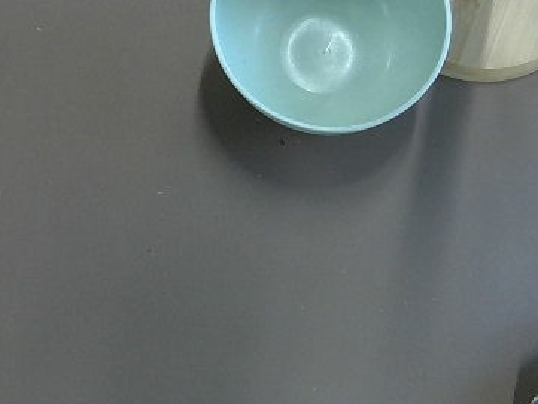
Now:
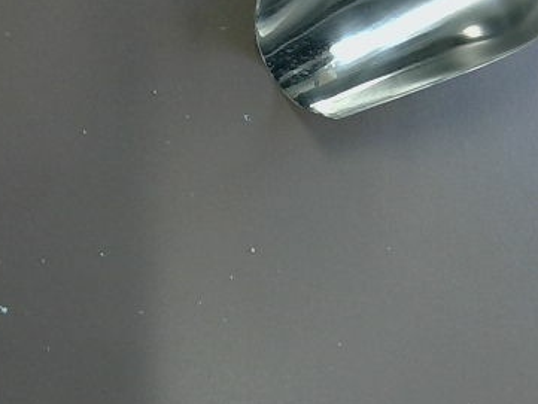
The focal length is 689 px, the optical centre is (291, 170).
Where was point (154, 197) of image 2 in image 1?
out of view
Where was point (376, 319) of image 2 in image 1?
out of view
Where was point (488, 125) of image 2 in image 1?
out of view
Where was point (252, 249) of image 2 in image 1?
out of view
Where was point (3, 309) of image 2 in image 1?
out of view
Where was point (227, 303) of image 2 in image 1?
out of view
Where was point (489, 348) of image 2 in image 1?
out of view
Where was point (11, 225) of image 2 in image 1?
out of view
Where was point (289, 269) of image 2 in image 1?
out of view
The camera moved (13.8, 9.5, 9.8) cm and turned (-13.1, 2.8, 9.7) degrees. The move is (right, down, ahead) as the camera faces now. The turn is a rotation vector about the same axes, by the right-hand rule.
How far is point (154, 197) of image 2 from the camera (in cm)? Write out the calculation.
In image 1: out of view, so can't triangulate
Depth ~ 32.2 cm
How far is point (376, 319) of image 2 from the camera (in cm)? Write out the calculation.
In image 1: out of view, so can't triangulate
Depth ~ 33.0 cm
